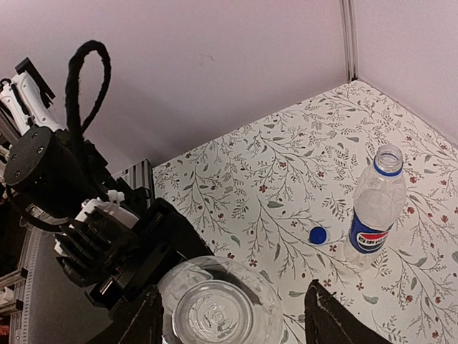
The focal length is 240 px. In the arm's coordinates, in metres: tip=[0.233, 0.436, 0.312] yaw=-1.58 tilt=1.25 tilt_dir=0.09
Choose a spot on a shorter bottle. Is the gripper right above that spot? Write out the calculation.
Shorter bottle: at (381, 193)
Going straight down, the gripper lands at: (291, 342)
Offset right in the picture ≈ 0.125 m
Offset up in the picture ≈ 0.101 m
Picture right, in the arm's axes = (cos(yaw), sin(yaw)) = (cos(-1.58), sin(-1.58)) = (-0.009, -1.000)
Picture up, in the arm's axes = (-sin(yaw), cos(yaw)) = (1.000, -0.009)
Move = offset right × picture right + offset up × picture up = 0.125 × (-0.009, -1.000) + 0.101 × (1.000, -0.009) = (0.100, -0.126) m
Goal = tip + move = (0.233, 0.436) + (0.100, -0.126) = (0.333, 0.310) m
Distance to move = √(0.100² + (-0.126)²) = 0.161 m
Lined up (within 0.02 m)? 0.161 ≥ 0.02, so no
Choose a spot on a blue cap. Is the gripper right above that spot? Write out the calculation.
Blue cap: at (318, 234)
Going straight down, the gripper lands at: (291, 342)
Offset right in the picture ≈ 0.072 m
Offset up in the picture ≈ 0.172 m
Picture right, in the arm's axes = (cos(yaw), sin(yaw)) = (cos(-1.58), sin(-1.58)) = (-0.009, -1.000)
Picture up, in the arm's axes = (-sin(yaw), cos(yaw)) = (1.000, -0.009)
Move = offset right × picture right + offset up × picture up = 0.072 × (-0.009, -1.000) + 0.172 × (1.000, -0.009) = (0.171, -0.074) m
Goal = tip + move = (0.233, 0.436) + (0.171, -0.074) = (0.404, 0.362) m
Distance to move = √(0.171² + (-0.074)²) = 0.186 m
Lined up (within 0.02 m)? 0.186 ≥ 0.02, so no
